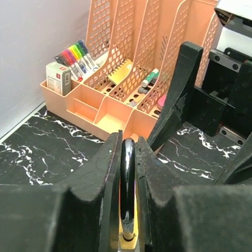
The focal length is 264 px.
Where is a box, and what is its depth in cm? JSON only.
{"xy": [57, 77], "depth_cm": 64.6}
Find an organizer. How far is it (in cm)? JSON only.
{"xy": [146, 27], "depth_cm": 69.0}
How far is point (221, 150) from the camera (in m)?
0.65
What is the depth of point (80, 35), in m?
0.81
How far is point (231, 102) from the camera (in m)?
0.26
